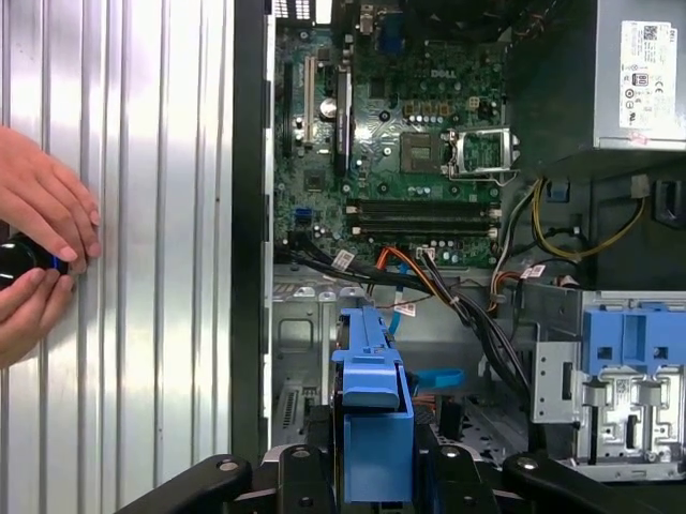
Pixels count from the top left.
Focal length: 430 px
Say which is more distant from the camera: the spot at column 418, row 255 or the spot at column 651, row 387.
The spot at column 418, row 255.
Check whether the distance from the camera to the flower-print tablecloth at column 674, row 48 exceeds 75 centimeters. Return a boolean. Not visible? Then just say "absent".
absent
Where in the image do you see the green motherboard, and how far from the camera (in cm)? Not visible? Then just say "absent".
column 418, row 140, 44.1 centimeters
